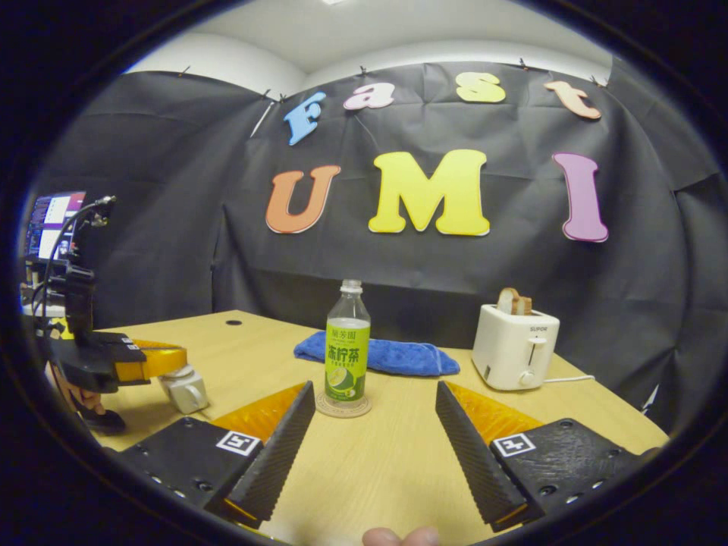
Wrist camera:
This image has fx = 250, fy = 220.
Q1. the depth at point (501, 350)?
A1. 36.3 cm

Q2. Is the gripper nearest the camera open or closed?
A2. Open

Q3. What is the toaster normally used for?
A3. It is used to brown slices of bread with heat.

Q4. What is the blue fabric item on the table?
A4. A folded or rolled towel

